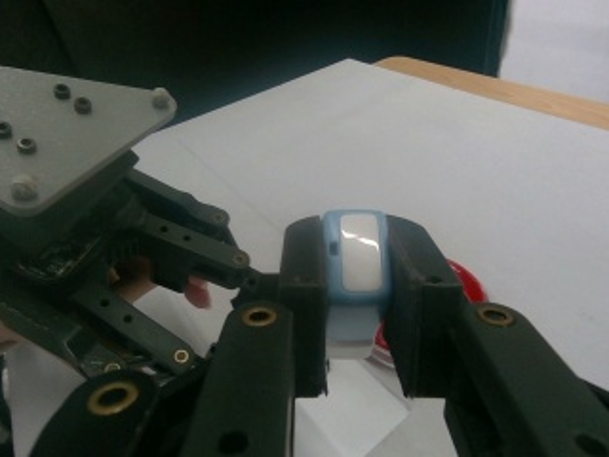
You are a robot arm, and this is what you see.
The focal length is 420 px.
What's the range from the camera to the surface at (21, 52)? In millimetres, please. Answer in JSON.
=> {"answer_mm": 979}
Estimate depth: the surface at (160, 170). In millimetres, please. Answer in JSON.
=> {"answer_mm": 433}
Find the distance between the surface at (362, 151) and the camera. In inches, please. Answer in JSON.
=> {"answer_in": 16.0}
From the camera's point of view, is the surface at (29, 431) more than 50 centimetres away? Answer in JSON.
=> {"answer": false}
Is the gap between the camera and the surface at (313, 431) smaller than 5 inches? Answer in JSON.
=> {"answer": false}
